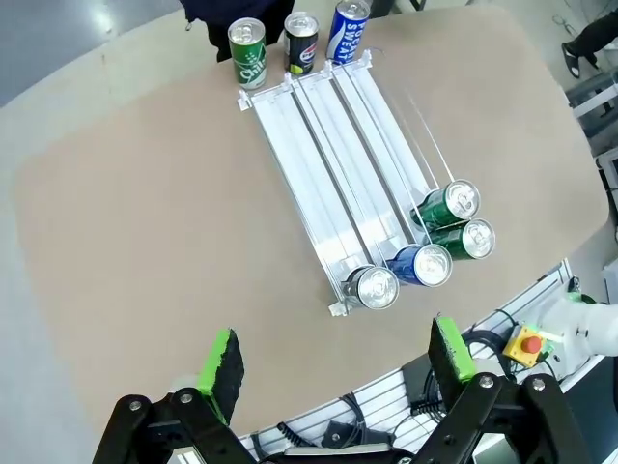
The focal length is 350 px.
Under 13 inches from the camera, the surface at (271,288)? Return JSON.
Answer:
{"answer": false}
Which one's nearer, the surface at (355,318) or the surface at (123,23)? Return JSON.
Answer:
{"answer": "surface at (355,318)"}
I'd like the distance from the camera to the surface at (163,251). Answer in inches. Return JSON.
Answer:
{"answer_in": 20}
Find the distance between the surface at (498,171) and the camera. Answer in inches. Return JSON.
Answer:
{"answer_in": 23}
